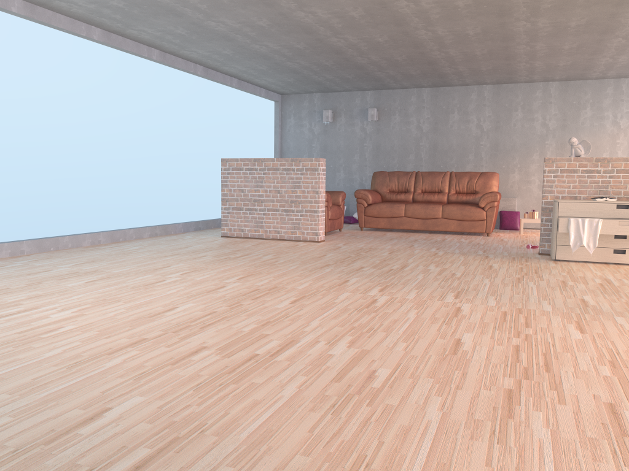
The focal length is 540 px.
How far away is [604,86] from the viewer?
8.77 metres

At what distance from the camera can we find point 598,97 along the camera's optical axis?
8.81 meters

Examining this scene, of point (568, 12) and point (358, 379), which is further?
point (568, 12)

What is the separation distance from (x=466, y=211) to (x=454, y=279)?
391cm

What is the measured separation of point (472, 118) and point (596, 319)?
700 centimetres

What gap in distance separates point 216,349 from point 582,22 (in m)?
5.37

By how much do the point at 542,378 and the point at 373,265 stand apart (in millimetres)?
2889

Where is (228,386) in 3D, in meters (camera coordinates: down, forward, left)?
(0.56, 2.02, 0.32)

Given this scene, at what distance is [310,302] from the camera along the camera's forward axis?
3.44 metres

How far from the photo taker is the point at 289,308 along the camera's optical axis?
329 centimetres

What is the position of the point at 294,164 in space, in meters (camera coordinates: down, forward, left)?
(-0.90, 6.88, 0.25)

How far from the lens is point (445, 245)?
22.0 feet

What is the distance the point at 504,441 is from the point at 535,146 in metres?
8.50

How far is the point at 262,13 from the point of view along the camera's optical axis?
5.58 metres

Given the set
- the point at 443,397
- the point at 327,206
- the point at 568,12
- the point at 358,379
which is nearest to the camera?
the point at 443,397

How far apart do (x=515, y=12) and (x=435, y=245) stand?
275cm

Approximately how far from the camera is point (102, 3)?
5.33 m

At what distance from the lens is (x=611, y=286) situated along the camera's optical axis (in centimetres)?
413

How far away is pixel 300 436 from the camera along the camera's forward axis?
163cm

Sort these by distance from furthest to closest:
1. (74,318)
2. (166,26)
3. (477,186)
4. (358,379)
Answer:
1. (477,186)
2. (166,26)
3. (74,318)
4. (358,379)

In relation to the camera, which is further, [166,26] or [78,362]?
[166,26]

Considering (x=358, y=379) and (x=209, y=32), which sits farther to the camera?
(x=209, y=32)

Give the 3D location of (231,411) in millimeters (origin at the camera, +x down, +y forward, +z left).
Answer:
(583, 1805, 276)
